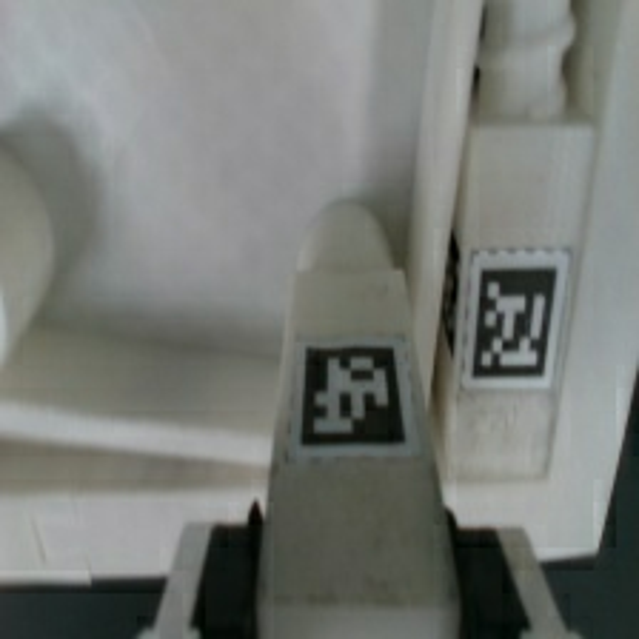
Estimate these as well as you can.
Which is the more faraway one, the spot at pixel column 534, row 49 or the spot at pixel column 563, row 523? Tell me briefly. Farther: the spot at pixel column 563, row 523
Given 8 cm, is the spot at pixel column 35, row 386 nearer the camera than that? No.
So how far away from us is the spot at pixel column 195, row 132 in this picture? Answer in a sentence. I'd estimate 14.1 cm.
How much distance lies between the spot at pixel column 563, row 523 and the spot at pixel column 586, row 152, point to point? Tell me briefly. About 6.9 cm.
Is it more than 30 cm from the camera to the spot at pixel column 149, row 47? No.
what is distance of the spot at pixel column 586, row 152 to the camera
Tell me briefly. Estimated at 11.3 cm.
